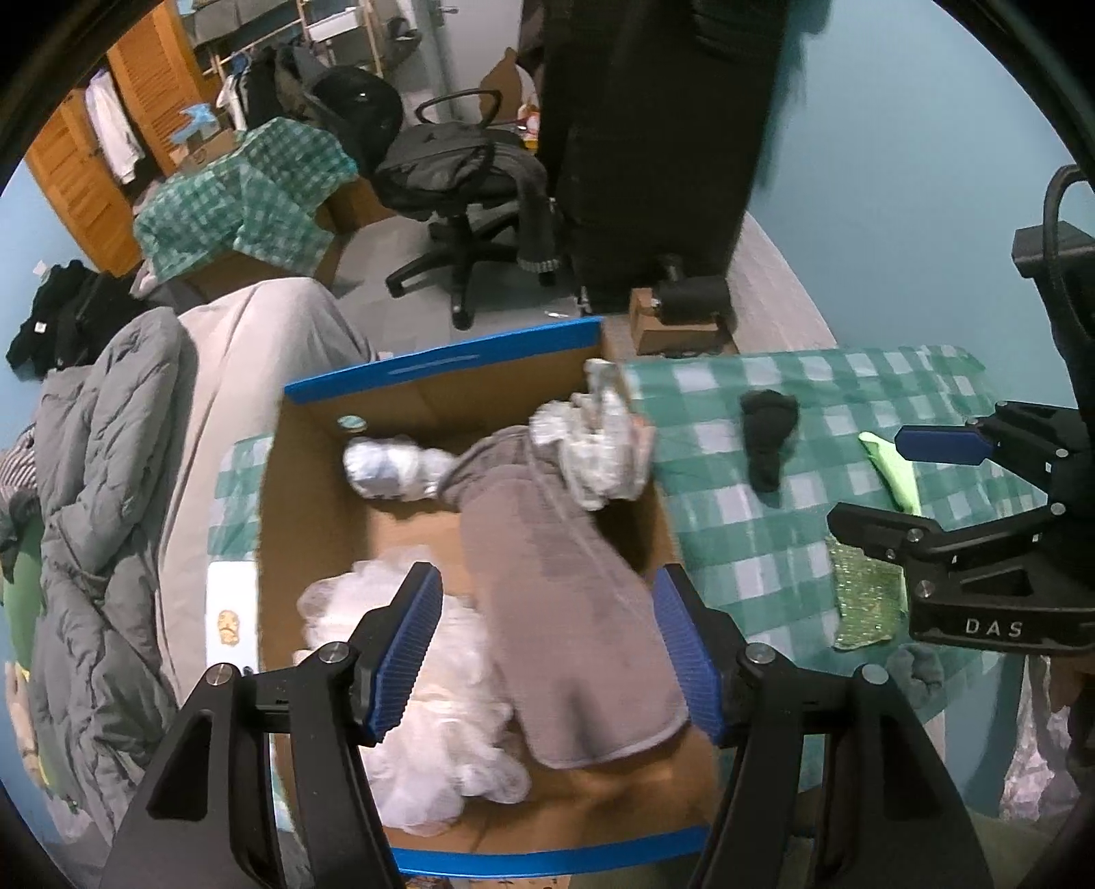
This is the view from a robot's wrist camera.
Between the light green cloth near column 894, row 469 and the image centre, which has the larger pixel x-coordinate, the object or the centre?

the object

To slide the black sock near column 769, row 427 horizontally in the image until it touches the office chair near column 458, row 184, which way does the black sock near column 769, row 427 move, right or left?

left

